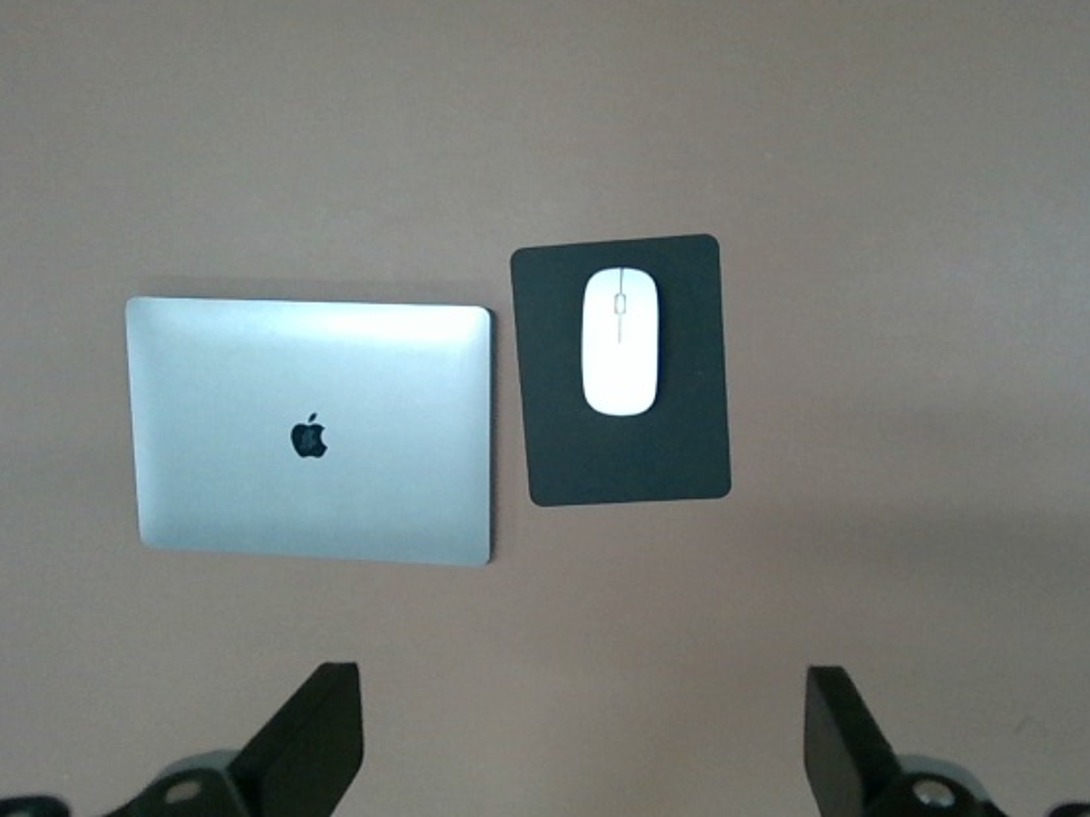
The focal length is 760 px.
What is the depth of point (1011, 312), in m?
0.584
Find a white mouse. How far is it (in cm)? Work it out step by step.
Position in the image: (621, 295)
Edges: (620, 268), (620, 416)
Size in pixels = 416 - 268 = 148 px
Physical size ≈ 11.5 cm
Depth = focal length · physical size / size in pixels = 760 · 11.5 / 148 = 59.1 cm
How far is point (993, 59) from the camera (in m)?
0.561
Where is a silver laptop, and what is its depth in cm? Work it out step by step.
Position in the image: (305, 429)
Edges: (133, 425), (490, 436)
Size in pixels = √((490 - 133)² + (436 - 425)²) = 357 px
Physical size ≈ 30.7 cm
Depth = focal length · physical size / size in pixels = 760 · 30.7 / 357 = 65.4 cm
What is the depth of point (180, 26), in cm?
59.3
